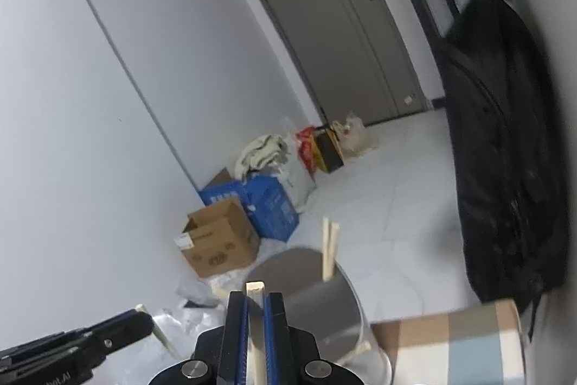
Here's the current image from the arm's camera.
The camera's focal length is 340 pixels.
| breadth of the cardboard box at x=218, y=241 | 30cm |
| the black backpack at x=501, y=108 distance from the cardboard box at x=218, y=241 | 111cm |
